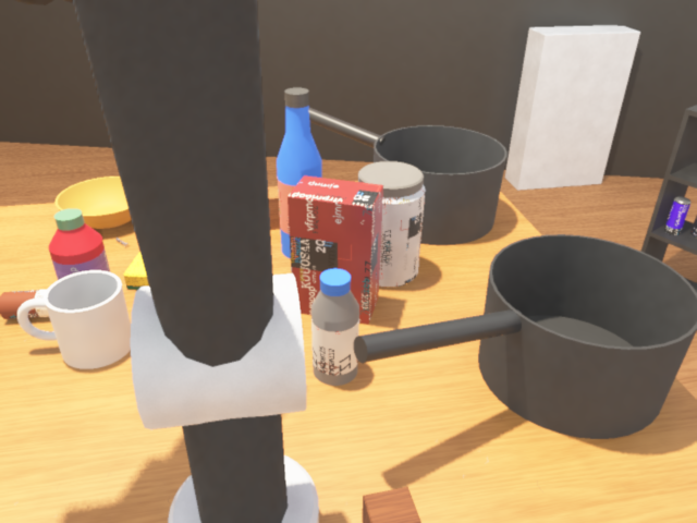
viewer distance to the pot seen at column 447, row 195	835 mm.
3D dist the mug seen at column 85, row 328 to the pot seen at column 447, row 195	493 mm.
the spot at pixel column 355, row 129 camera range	950 mm.
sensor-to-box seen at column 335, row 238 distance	665 mm.
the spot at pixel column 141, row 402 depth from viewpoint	337 mm.
